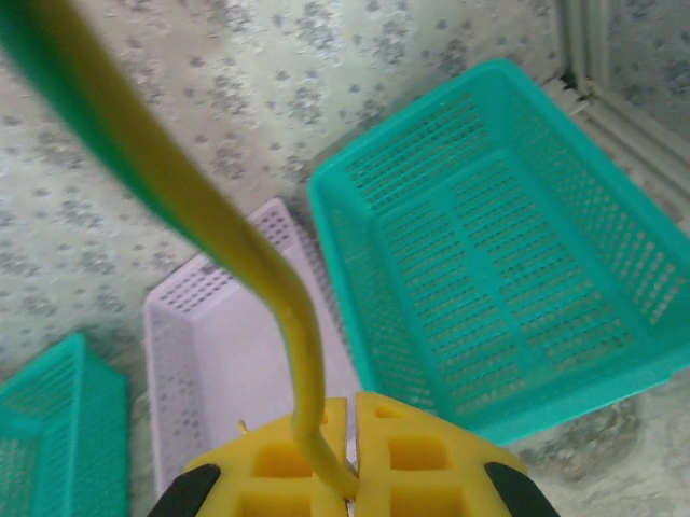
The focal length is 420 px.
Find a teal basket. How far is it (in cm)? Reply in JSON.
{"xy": [509, 277], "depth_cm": 43.9}
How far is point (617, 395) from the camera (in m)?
0.266
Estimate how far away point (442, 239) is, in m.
0.499
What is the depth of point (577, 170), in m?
0.374
